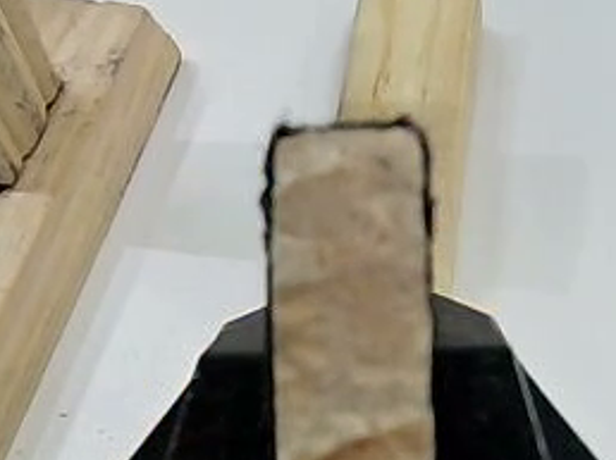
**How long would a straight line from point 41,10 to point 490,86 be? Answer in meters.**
0.141

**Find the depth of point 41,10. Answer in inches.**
9.4

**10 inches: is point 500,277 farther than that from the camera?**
Nope

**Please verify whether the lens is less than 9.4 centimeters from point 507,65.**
Nope

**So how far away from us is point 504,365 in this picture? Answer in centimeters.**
7.7

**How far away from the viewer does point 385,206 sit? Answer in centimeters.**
6.6

